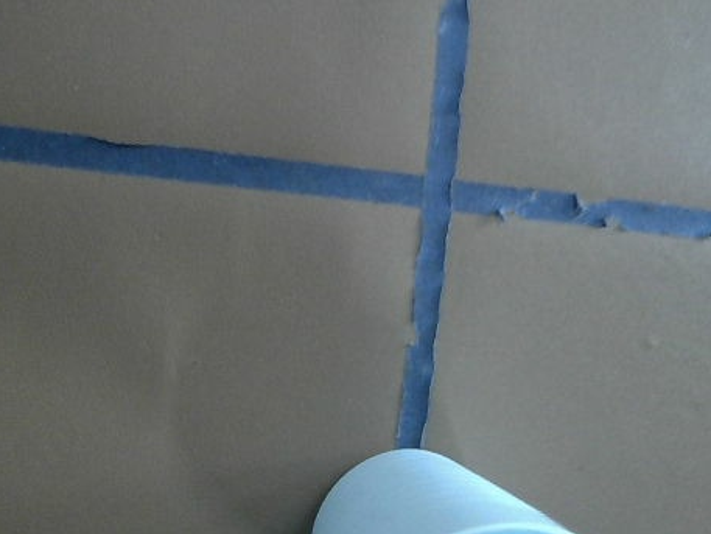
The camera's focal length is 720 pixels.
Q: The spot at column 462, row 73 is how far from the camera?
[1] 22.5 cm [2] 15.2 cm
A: 1
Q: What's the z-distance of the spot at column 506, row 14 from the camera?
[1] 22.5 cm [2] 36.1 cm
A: 1
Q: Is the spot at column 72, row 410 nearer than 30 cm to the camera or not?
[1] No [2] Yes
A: 2
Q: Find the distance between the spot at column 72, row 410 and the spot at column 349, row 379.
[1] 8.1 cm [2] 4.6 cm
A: 1
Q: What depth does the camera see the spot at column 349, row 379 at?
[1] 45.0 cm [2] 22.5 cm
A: 2
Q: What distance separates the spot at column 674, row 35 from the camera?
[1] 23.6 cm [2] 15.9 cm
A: 1
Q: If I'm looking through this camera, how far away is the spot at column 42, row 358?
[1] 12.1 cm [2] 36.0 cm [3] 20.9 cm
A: 3
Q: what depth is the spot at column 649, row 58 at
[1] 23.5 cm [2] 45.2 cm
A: 1
